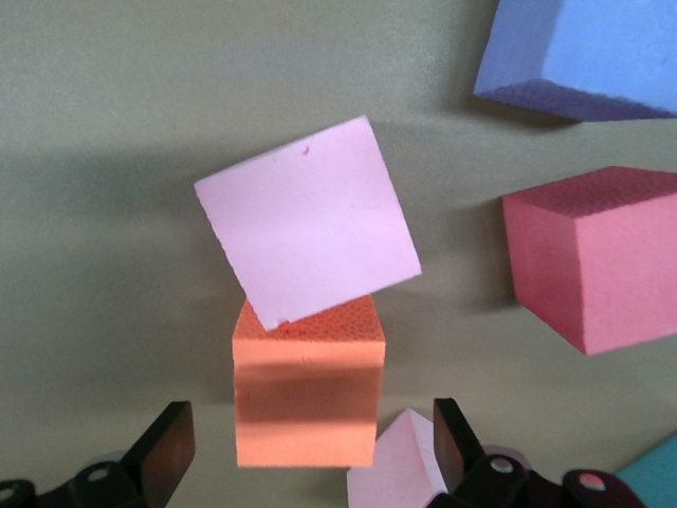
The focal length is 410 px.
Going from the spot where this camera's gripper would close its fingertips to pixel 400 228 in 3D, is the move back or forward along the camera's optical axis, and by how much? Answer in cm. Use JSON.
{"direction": "back", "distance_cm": 2.0}

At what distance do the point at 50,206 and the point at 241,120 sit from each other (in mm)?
100

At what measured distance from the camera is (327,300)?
5.91 inches

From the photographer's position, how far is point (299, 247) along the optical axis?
0.470ft

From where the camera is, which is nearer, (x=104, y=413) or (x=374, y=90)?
(x=374, y=90)

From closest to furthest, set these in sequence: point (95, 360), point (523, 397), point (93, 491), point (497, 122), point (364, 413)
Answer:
point (93, 491), point (364, 413), point (497, 122), point (95, 360), point (523, 397)

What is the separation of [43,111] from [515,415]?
0.292m

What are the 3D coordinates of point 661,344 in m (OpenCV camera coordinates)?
(0.187, 0.052, 0.236)

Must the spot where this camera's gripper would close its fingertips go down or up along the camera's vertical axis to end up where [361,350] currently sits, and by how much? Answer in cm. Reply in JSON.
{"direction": "up", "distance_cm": 2.3}

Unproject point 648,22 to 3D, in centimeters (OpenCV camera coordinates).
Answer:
(9.8, -7.4, 13.0)

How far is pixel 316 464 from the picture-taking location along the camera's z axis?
17.2 centimetres

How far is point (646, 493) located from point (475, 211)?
20.6 centimetres

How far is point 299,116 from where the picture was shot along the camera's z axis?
0.611 feet

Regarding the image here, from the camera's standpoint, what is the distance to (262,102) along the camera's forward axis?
0.183 metres

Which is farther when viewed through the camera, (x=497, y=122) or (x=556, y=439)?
(x=556, y=439)

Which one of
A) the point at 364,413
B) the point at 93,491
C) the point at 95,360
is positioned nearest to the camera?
the point at 93,491

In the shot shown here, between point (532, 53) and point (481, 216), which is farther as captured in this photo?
point (481, 216)

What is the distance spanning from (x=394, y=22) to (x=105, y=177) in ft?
0.485

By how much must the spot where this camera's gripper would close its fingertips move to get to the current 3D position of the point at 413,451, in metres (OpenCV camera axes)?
(0.048, 0.042, 0.049)

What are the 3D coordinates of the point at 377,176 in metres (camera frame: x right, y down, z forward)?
(0.012, -0.027, 0.138)

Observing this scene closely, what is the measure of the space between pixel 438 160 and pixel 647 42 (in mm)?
87

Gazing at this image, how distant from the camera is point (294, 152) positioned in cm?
13.4

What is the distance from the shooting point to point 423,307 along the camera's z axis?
21.9 cm

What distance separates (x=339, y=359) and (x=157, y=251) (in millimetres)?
108

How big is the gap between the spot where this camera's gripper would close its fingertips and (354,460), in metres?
0.033

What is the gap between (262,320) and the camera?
0.151 metres

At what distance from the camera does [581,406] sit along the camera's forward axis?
245 mm
